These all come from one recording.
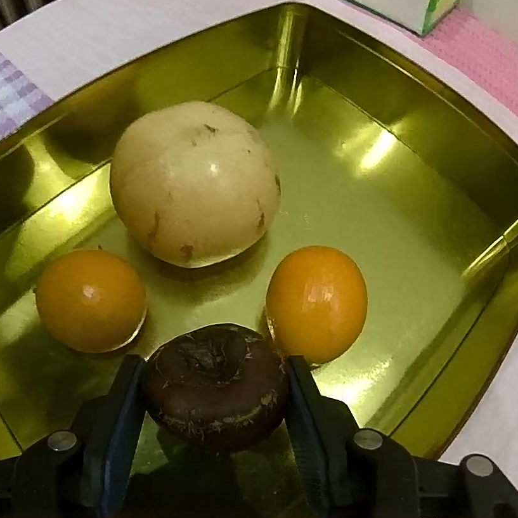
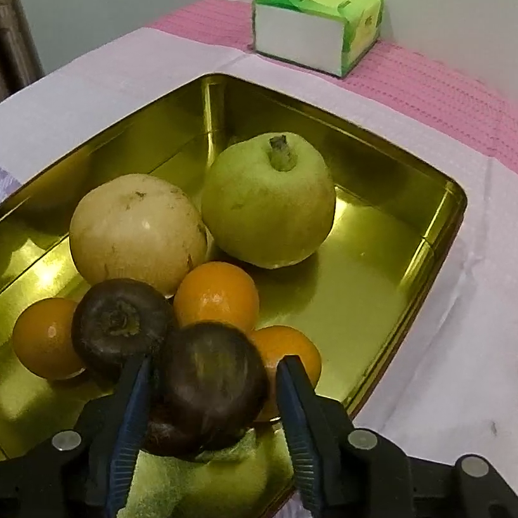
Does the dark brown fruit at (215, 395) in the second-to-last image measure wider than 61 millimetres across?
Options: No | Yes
No
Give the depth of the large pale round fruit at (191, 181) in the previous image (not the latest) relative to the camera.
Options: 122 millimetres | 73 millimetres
122 millimetres
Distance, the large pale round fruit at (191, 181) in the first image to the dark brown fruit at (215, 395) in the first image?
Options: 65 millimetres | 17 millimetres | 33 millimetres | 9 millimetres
65 millimetres
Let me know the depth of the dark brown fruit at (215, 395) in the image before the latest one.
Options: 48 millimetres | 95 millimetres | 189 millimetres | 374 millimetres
95 millimetres
